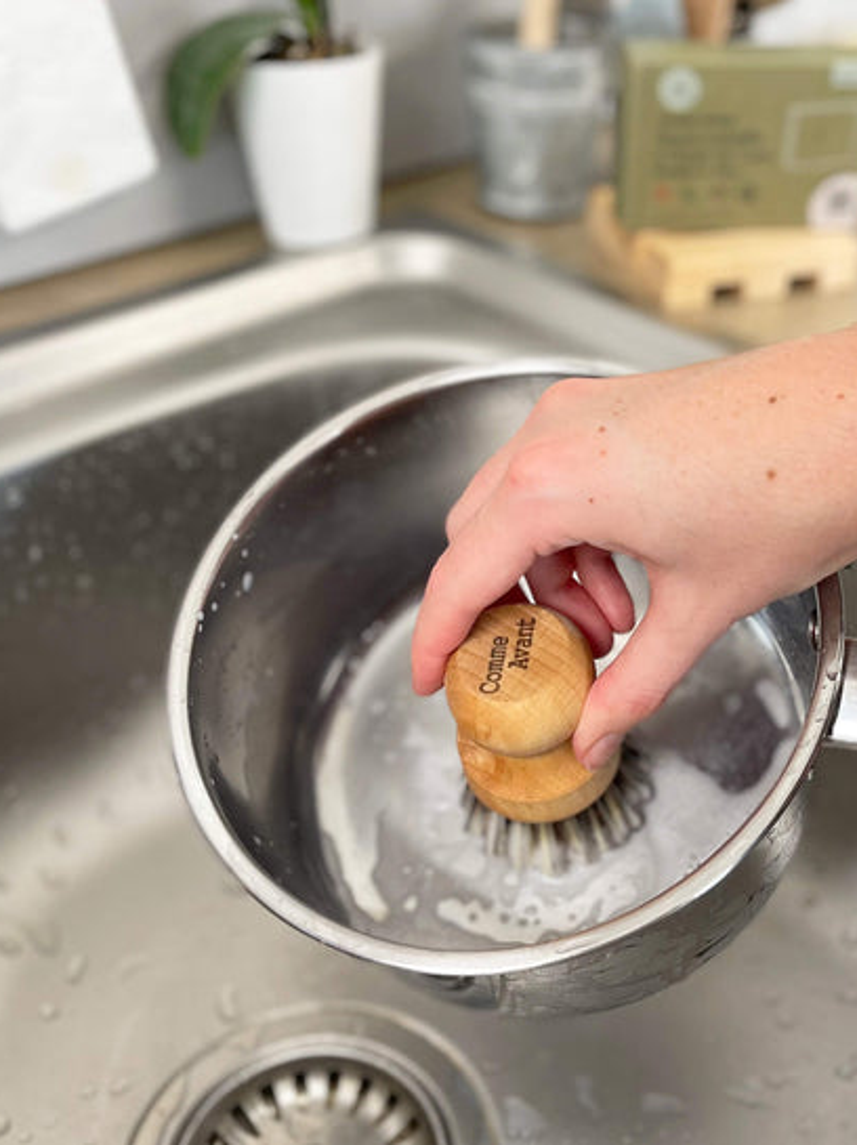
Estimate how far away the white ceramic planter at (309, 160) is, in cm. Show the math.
Edge pixels: (309, 60), (309, 251)
Real size ≈ 10.7 cm
Apparent size = 251 - 60 = 191 px
Focal length ≈ 1180 px
Depth = focal length × real size / apparent size = 1180 × 10.7 / 191 = 66.1 cm
